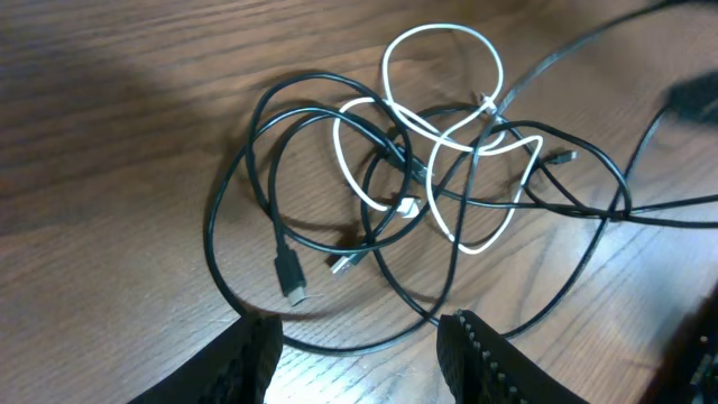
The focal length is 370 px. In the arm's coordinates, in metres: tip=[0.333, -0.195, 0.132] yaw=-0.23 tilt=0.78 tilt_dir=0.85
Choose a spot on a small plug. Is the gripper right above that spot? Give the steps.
Small plug: pixel (293, 282)
Where the gripper would land: (262, 301)
Gap right in the picture ≈ 0.017 m
Gap up in the picture ≈ 0.011 m
Picture right, in the arm's axes = (cos(yaw), sin(yaw)) = (cos(-0.23), sin(-0.23)) = (0.974, -0.228)
Picture up, in the arm's axes = (-sin(yaw), cos(yaw)) = (0.228, 0.974)
Move = gap right · picture right + gap up · picture up = 0.017 · (0.974, -0.228) + 0.011 · (0.228, 0.974) = (0.019, 0.007) m
Target = tip + move = (0.333, -0.195) + (0.019, 0.007) = (0.352, -0.188) m
Length of the move = √(0.019² + 0.007²) = 0.02025 m
Lined up (within 0.02 m)? 0.02025 ≥ 0.02, so no
